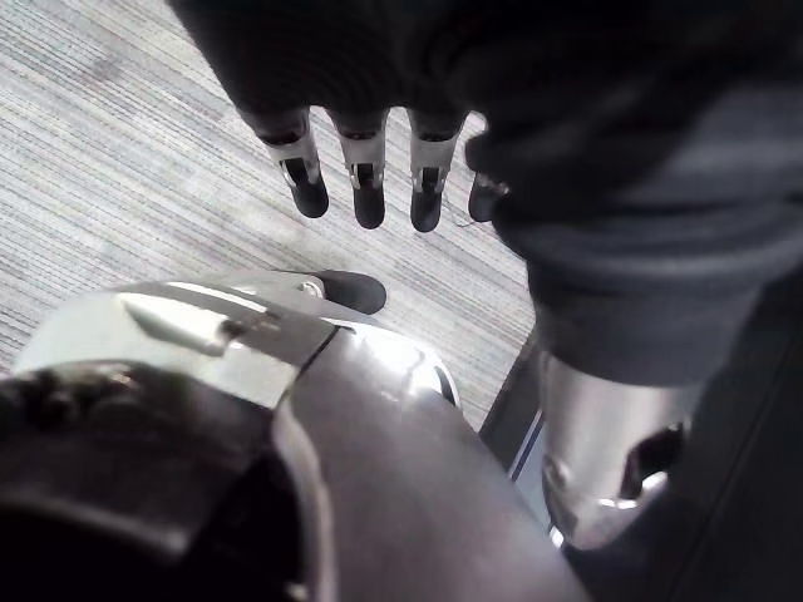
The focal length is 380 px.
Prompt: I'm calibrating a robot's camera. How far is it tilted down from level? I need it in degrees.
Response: 81

